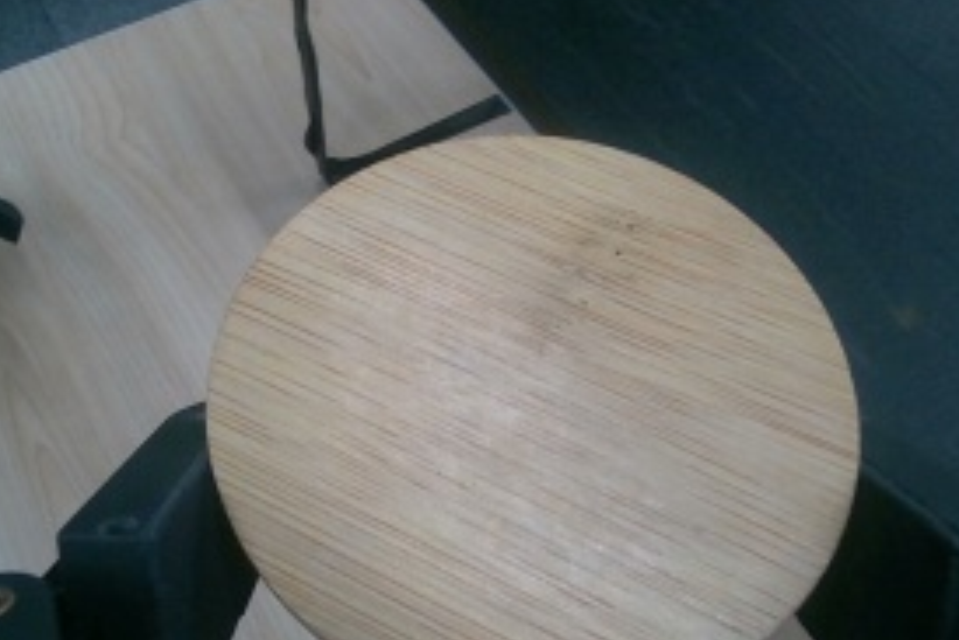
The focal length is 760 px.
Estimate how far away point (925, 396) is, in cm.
24.4
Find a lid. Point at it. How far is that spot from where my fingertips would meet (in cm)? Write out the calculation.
Where the fingertips would meet: at (507, 436), depth ≈ 11.2 cm
Lid: at (530, 428), depth ≈ 7.7 cm
Ahead = object depth − fingertip depth = 7.7 − 11.2 = -3.5 cm
Right of the fingertips ≈ 0.0 cm
Down from the fingertips ≈ -0.3 cm
Straight-line distance = √(ahead² + right² + down²) = √((-3.5)² + 0.0² + (-0.3)²) = 3.5 cm
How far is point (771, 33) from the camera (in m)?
0.31
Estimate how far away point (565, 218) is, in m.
0.09
